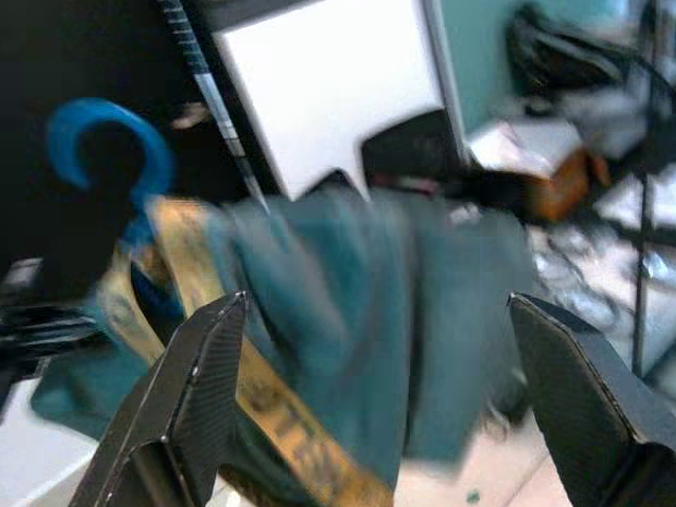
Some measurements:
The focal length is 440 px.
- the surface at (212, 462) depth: 8 centimeters
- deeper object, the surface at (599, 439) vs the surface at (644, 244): the surface at (644, 244)
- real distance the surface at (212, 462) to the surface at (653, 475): 8 centimeters
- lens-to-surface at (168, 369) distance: 8 centimeters
